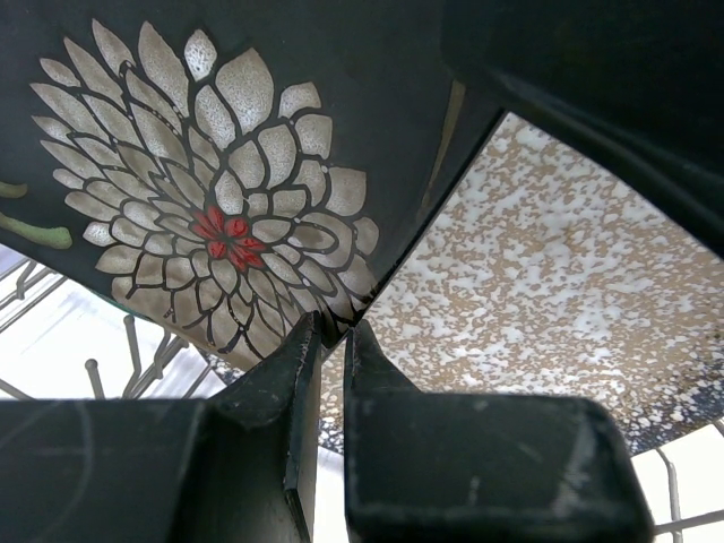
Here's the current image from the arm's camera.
The camera is separated from the point at (313, 244) by 13.0 centimetres.
Between the point at (146, 246) and the point at (208, 135), the one that comes first in depth is the point at (208, 135).
The real-world distance between the point at (313, 244) and the point at (146, 246) is approximately 7.9 centimetres.
Ranking the point at (189, 189) and the point at (510, 359) by depth, the farther comes out as the point at (510, 359).
With the point at (196, 39) set to zero depth, the point at (532, 335) sits at 10.2 centimetres.
distance from the point at (532, 335) to the point at (196, 39) is roughly 17.8 centimetres
The actual distance between the point at (510, 359) and the point at (189, 189) is close to 16.5 centimetres.
